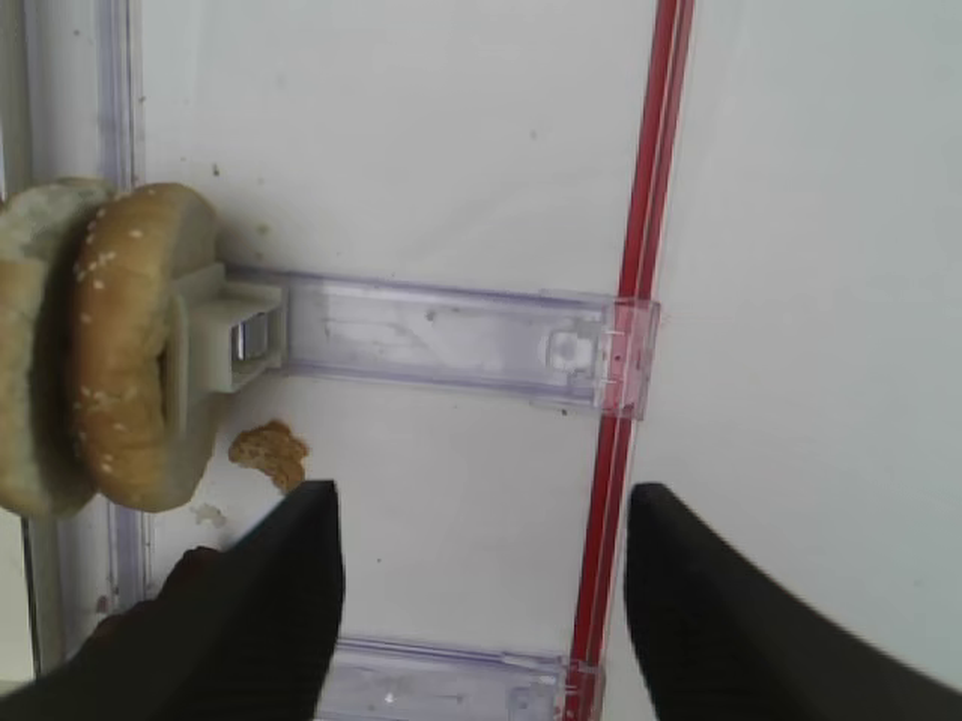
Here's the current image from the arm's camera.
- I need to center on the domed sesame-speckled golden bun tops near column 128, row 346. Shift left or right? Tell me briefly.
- Confirmed: left.
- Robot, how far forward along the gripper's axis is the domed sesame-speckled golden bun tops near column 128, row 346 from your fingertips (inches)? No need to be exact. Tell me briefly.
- 2 inches.
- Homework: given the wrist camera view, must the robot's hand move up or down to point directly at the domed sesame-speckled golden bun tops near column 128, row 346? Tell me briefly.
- The gripper should go up.
